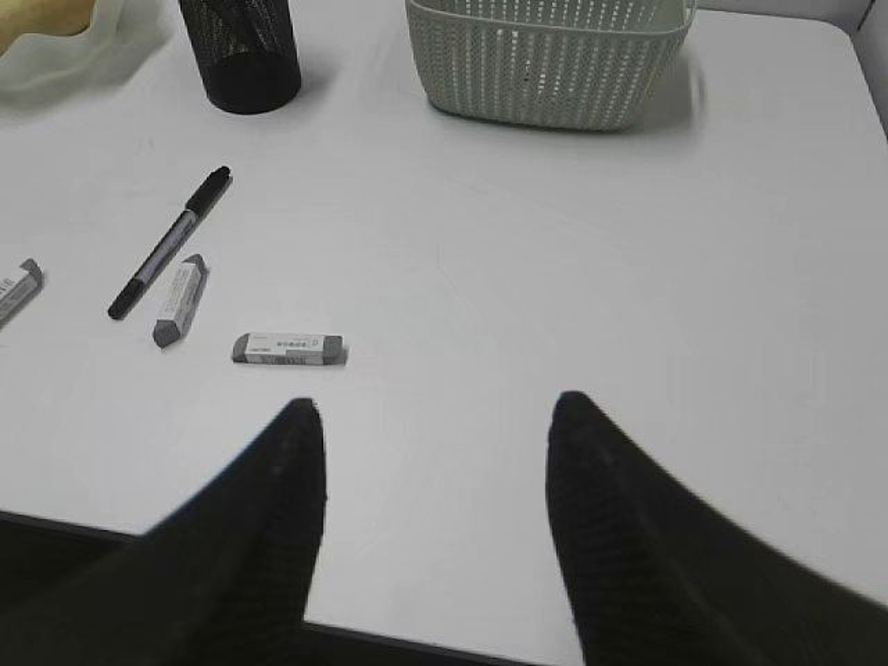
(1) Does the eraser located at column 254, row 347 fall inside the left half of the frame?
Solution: Yes.
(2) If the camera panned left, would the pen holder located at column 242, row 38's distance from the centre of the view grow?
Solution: No.
